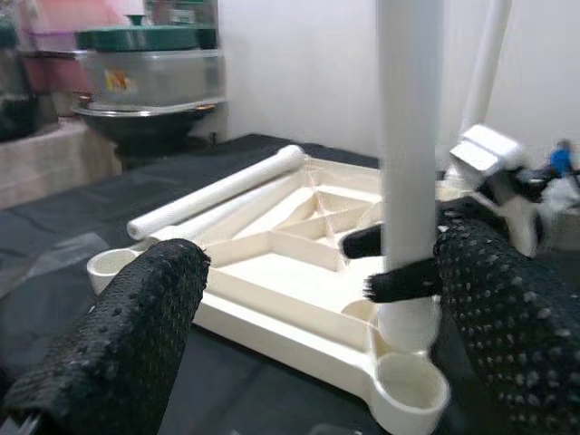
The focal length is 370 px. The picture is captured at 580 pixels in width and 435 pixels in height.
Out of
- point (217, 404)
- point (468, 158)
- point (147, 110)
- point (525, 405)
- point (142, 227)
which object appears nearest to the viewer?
point (525, 405)

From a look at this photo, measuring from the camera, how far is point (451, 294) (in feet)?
0.294

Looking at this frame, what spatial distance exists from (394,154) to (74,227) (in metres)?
0.574

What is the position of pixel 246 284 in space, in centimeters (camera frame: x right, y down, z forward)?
(-4.8, 6.8, 37.9)

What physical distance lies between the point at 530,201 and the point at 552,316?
210 mm

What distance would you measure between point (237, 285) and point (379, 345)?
154mm

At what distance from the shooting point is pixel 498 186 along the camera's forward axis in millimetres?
236

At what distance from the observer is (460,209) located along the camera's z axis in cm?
26.6

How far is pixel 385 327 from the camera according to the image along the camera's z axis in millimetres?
279

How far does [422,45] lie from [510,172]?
107 mm

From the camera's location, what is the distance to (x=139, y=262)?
8.1 centimetres

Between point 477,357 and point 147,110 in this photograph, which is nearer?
point 477,357

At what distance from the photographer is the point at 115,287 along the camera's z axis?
7.0 centimetres

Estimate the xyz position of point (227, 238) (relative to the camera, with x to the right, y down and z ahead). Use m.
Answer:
(-0.087, 0.027, 0.496)

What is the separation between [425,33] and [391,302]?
0.559 feet

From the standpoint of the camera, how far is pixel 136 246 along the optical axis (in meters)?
0.504

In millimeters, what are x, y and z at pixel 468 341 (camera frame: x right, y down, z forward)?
(39, 27, 81)

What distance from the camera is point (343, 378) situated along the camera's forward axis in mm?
313

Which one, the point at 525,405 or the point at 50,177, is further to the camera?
the point at 50,177

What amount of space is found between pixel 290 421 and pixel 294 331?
7.8 cm

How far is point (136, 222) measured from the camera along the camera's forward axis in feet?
1.673

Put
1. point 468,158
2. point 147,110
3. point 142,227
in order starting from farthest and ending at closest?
point 147,110
point 142,227
point 468,158

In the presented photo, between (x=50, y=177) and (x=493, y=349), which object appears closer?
(x=493, y=349)
